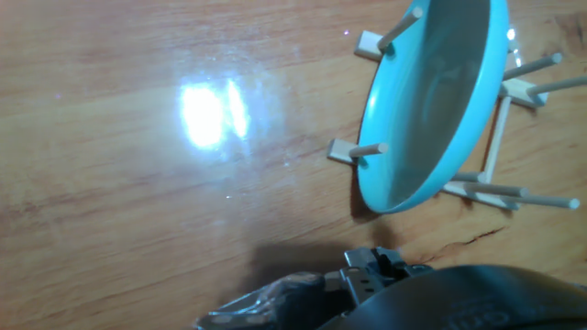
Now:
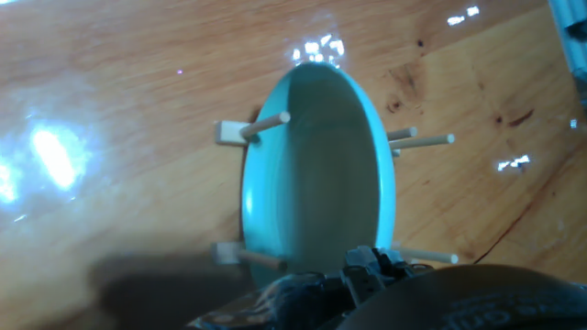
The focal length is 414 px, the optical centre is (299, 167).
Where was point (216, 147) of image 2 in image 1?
[354, 57]
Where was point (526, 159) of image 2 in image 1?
out of view
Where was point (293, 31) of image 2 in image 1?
out of view
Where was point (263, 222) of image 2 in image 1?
[380, 131]
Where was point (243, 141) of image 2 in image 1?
[378, 53]
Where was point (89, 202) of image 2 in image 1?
[243, 79]
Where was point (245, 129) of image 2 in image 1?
[382, 40]
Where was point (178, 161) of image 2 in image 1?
[318, 63]
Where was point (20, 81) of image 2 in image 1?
out of view
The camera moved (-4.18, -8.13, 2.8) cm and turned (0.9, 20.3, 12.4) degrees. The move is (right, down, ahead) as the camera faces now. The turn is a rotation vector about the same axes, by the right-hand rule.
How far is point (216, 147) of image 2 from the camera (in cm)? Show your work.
In image 1: (354, 57)
Lens distortion: small
Corrected for the turn = (354, 57) rotated by (-0.9, -20.3, -12.4) degrees = (182, 68)
Disparity in y = 68 - 147 = -79 px
Pixels from centre = 68 - 167 = -99 px
Depth = (focal length * move down - pixels from centre * move ahead) / disparity = (414 * (-8.13) - (-99) * 2.8) / (-79) = (-3365.82 - (-277.2)) / (-79) = -3088.62 / (-79) = 39.1 cm
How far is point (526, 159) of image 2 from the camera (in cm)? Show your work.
In image 1: out of view, so can't triangulate
Depth by eye ~ 60.4 cm
